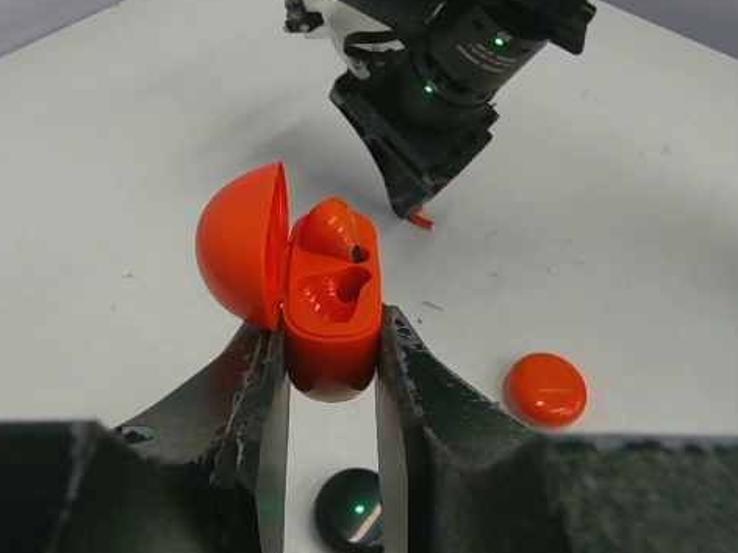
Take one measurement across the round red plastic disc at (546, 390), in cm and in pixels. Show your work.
Physical size ≈ 4.7 cm
Edges: (513, 368), (580, 413)
Size in pixels = √((580 − 513)² + (413 − 368)²) = 81 px
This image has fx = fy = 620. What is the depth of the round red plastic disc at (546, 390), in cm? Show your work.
Depth = focal length × physical size ÷ size in pixels = 620 × 4.7 ÷ 81 = 36.0 cm
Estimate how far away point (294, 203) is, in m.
0.487
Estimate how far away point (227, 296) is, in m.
0.119
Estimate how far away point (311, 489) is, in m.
0.353
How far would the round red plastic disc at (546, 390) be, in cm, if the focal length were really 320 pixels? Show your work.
Depth = focal length × physical size ÷ size in pixels = 320 × 4.7 ÷ 81 = 18.6 cm
